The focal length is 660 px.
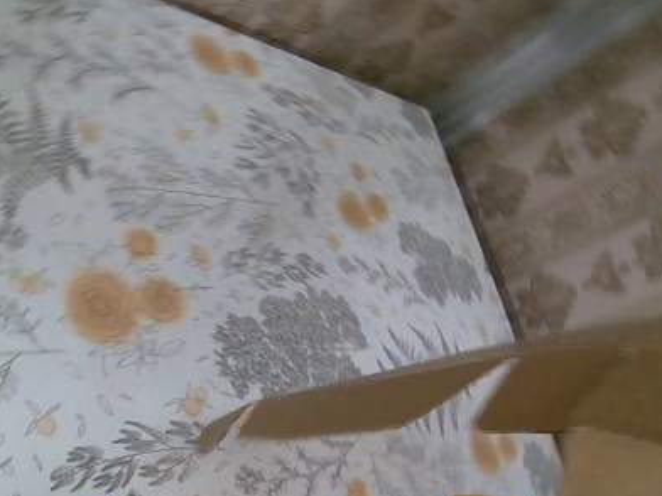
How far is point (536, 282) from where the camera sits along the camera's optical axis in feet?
2.502

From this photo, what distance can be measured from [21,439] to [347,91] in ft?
1.620

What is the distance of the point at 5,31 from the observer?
40.4 centimetres

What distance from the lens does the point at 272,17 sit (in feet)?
2.017

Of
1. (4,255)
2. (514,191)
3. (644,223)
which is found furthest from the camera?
(514,191)

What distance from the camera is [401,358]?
0.549 m

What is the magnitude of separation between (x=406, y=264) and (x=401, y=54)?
24.6cm

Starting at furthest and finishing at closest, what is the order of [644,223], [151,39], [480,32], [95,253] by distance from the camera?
1. [480,32]
2. [644,223]
3. [151,39]
4. [95,253]

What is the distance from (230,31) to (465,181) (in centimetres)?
37.1

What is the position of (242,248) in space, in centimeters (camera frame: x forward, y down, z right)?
(46.9, 0.1, -6.4)

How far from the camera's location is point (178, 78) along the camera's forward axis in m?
0.504

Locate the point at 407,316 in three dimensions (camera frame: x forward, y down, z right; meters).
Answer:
(0.584, 0.061, 0.066)

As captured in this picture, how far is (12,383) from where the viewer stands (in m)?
0.306

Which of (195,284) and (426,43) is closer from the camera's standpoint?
(195,284)

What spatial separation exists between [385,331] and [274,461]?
180 mm

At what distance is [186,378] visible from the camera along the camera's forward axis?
1.256ft

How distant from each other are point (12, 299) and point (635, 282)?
0.595 metres

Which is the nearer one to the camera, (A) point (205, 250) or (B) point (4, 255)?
(B) point (4, 255)

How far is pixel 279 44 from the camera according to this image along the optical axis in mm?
650

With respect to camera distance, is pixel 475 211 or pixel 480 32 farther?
pixel 475 211

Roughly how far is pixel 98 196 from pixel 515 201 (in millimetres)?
533

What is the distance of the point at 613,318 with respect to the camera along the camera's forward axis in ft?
2.298

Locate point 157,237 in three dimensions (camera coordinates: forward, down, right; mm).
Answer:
(417, -7, -112)
